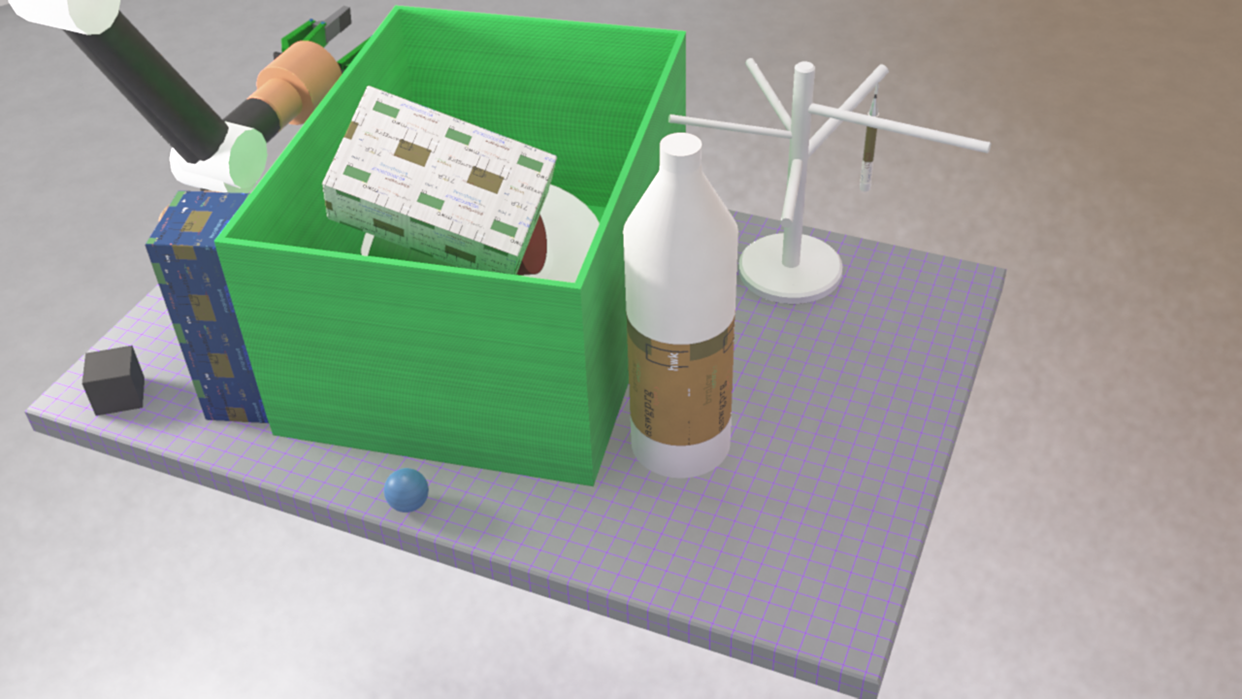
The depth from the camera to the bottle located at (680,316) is 39 in.
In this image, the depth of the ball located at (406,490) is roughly 42 in.
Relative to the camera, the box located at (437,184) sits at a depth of 40 in.
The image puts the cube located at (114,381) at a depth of 46 in.
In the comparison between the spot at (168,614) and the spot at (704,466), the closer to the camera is the spot at (704,466).
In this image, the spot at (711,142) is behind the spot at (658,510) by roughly 62 in.
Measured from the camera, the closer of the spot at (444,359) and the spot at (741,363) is the spot at (444,359).
